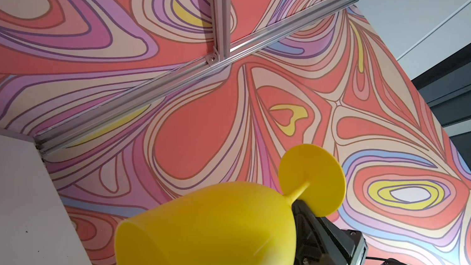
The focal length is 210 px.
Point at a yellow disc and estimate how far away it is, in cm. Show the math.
Pixel: (309, 164)
Endpoints: (281, 158), (344, 197)
Size in the image = sqrt((344 - 281)^2 + (197 - 158)^2) = 74 px
Actual size ≈ 7.3 cm
Distance = focal length * actual size / size in the image = 210 * 7.3 / 74 = 20.7 cm
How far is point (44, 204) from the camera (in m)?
0.37
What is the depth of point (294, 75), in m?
0.61
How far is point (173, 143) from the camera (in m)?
0.53
